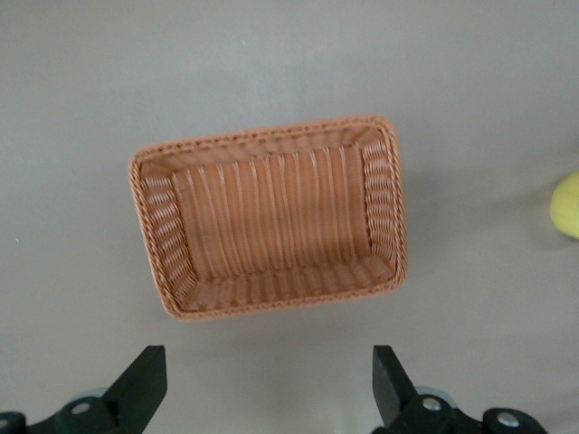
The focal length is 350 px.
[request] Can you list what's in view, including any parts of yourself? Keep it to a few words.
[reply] Woven basket, yellow object, gripper fingers, grey surface
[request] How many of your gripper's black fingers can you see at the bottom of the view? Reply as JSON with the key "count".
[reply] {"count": 2}
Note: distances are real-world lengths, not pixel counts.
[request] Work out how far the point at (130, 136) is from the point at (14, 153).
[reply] roughly 16.5 cm
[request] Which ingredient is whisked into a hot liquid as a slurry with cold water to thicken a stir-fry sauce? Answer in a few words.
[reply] Cornstarch
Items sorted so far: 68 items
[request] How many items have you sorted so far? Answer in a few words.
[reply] 68 items
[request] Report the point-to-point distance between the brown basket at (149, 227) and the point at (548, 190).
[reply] roughly 58.1 cm
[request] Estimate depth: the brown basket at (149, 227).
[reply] roughly 45.5 cm
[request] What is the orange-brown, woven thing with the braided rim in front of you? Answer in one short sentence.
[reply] It is a rectangular wicker basket.
